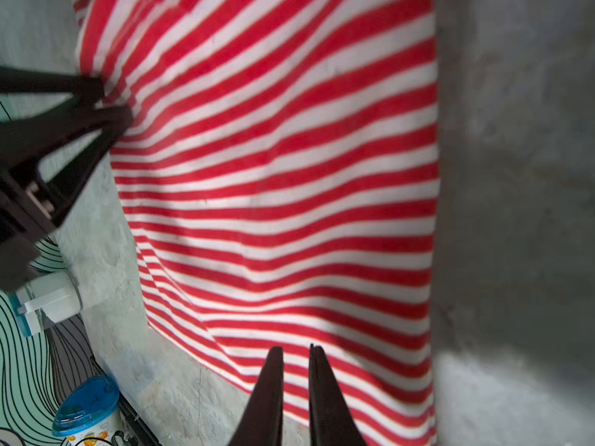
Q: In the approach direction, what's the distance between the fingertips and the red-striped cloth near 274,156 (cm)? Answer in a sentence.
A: Looking down the gripper's axis, the fingertips are behind the red-striped cloth near 274,156 by 3.3 cm.
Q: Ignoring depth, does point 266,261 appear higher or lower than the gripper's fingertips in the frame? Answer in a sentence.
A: In the frame, point 266,261 appears higher than the gripper's fingertips.
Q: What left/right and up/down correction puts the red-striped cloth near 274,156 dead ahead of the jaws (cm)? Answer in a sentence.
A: The end effector points straight at the red-striped cloth near 274,156 after shifting 0.5 cm left and 6.1 cm up.
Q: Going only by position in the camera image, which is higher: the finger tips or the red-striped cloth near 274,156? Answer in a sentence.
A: The red-striped cloth near 274,156 is higher in the camera image.
